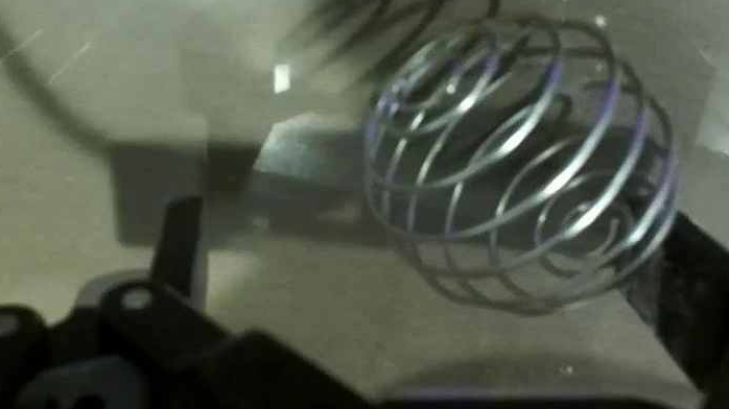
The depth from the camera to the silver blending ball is 6.5 in.
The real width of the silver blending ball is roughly 2.5 in.
